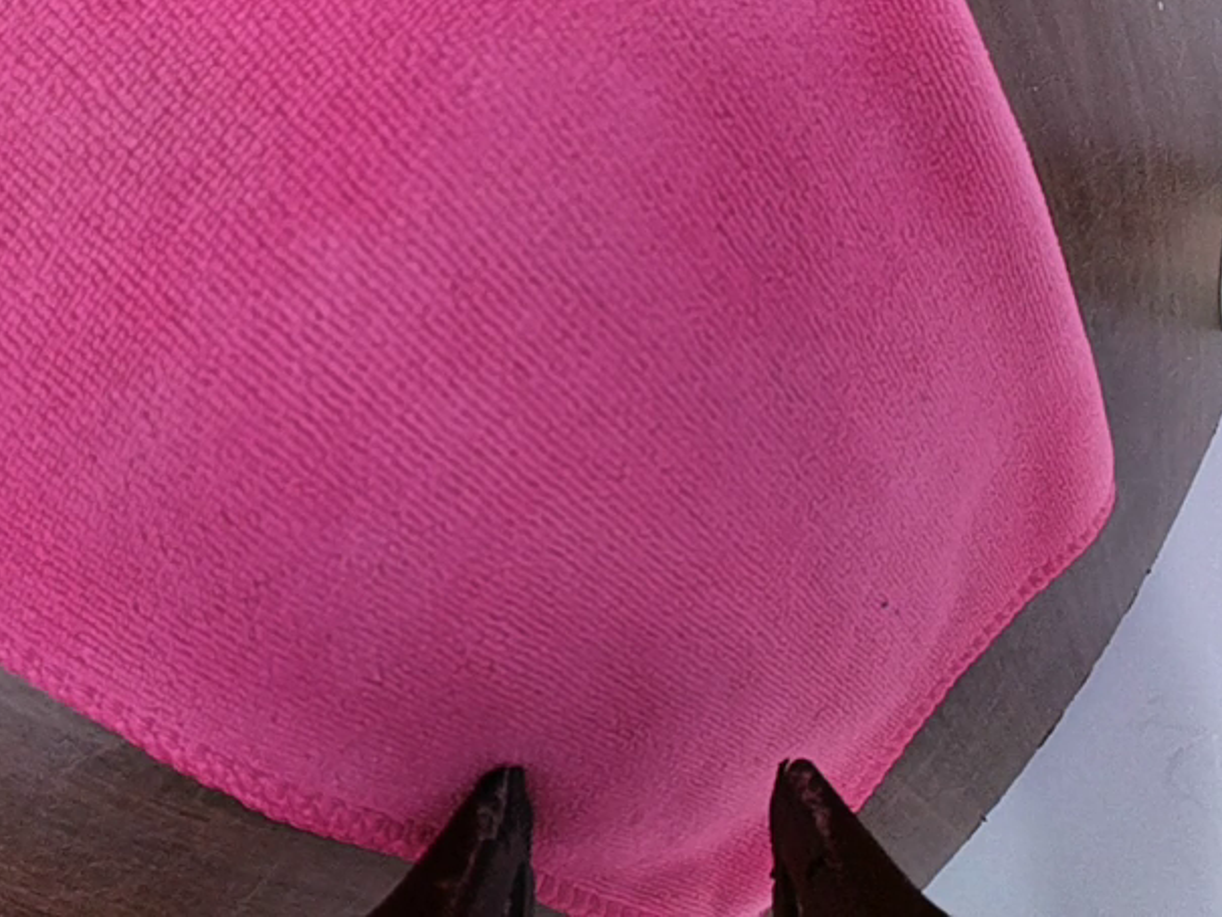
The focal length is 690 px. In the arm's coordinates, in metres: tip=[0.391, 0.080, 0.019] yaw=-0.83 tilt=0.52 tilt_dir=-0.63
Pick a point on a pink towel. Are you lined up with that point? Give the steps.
Pink towel: pixel (538, 360)
Spot straight below the gripper: (630, 768)
Gap right in the image ≈ -0.009 m
Gap up in the image ≈ 0.065 m
Image right, in the arm's axes = (cos(yaw), sin(yaw)) = (cos(-0.83), sin(-0.83)) = (0.675, -0.738)
Image up, in the arm's axes = (-sin(yaw), cos(yaw)) = (0.738, 0.675)
Move = gap right * image right + gap up * image up = -0.009 * (0.675, -0.738) + 0.065 * (0.738, 0.675) = (0.042, 0.051) m
Target = tip + move = (0.391, 0.080) + (0.042, 0.051) = (0.433, 0.131) m
Distance to move = sqrt(0.042^2 + 0.051^2) = 0.066 m
Lined up (within 0.02 m)? 0.066 >= 0.02, so no
